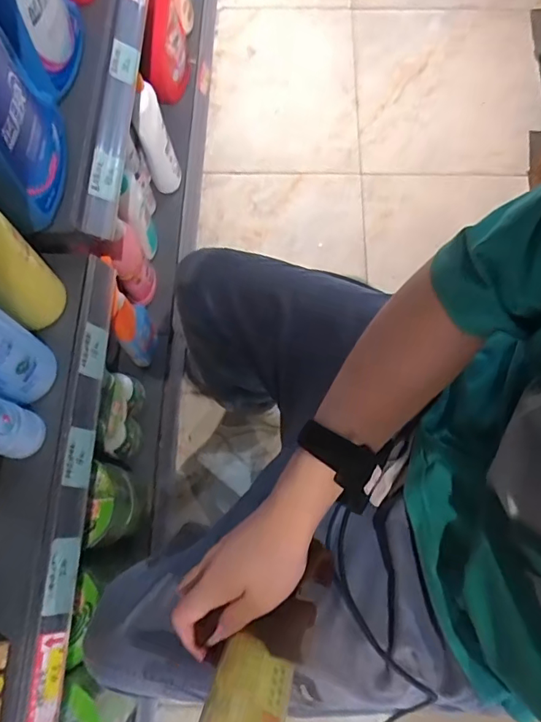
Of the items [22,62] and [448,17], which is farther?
[448,17]

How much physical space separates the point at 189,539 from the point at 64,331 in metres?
0.316

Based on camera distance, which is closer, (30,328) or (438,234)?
(30,328)

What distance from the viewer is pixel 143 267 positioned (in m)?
0.922

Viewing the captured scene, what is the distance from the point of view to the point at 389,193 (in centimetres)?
120.9

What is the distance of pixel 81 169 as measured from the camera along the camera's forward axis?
2.190 ft

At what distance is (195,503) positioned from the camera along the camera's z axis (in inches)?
39.36

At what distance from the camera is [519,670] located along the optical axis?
0.323 metres

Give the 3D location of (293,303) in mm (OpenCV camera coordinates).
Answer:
(26, -64, 548)

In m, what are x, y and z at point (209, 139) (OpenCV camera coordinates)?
(-0.165, -0.601, 1.328)

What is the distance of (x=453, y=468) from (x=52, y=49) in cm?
73.3

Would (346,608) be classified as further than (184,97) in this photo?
No

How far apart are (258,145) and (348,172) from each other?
0.251 meters

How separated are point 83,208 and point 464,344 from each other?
1.711ft

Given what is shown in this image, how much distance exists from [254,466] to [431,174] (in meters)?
0.850

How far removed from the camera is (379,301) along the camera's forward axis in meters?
0.549

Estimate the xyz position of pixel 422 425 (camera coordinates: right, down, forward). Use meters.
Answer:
(0.148, 0.063, 0.475)

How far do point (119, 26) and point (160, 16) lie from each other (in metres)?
0.271

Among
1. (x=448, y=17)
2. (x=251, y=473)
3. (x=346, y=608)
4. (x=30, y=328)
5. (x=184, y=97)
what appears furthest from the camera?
(x=448, y=17)

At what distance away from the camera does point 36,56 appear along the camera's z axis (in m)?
0.647

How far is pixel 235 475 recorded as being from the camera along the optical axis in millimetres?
1041

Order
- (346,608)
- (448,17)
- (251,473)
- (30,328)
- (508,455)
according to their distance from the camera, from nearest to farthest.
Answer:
(508,455) < (346,608) < (30,328) < (251,473) < (448,17)

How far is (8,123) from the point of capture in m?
0.533
